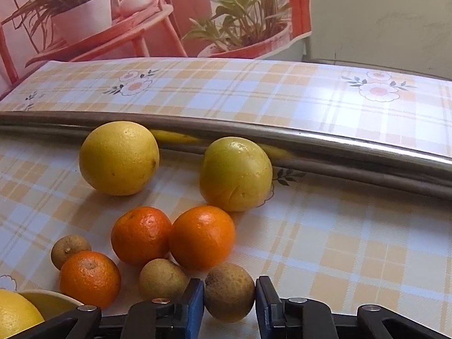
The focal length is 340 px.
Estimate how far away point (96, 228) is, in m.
0.235
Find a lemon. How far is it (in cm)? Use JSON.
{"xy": [120, 154], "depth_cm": 21.5}
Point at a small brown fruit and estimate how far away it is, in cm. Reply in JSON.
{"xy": [228, 283], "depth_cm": 13.0}
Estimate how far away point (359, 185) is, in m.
0.213
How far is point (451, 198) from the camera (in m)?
0.178
